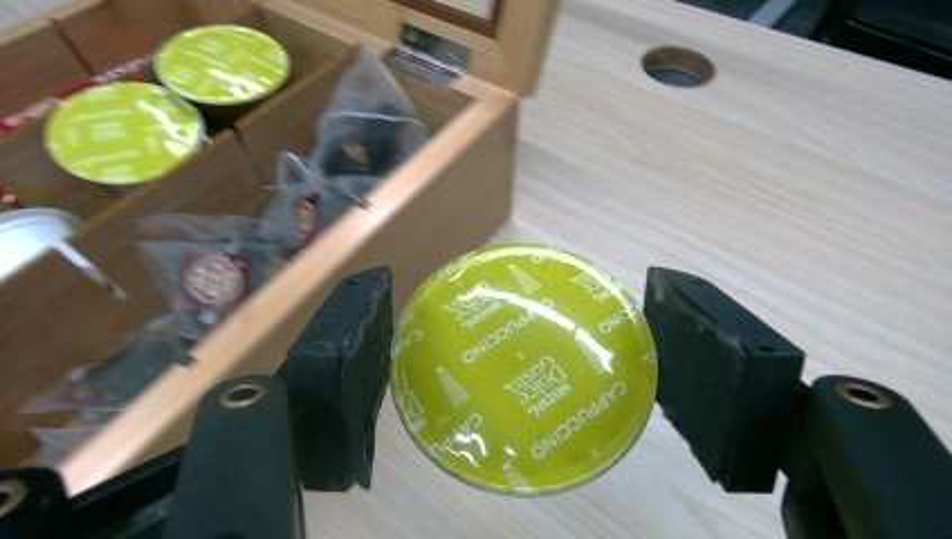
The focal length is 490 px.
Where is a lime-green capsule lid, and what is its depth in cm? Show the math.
Pixel: (524, 376)
Edges: (394, 369), (656, 369)
Size in the image = 656 - 394 = 262 px
Actual size ≈ 4.5 cm
Distance = focal length * actual size / size in the image = 490 * 4.5 / 262 = 8.4 cm
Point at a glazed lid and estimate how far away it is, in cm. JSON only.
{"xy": [124, 133], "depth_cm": 19.4}
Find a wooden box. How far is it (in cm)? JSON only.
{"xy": [441, 201], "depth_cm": 18.7}
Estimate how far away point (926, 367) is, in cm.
20.7
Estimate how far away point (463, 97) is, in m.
0.200
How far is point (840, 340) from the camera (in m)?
0.214
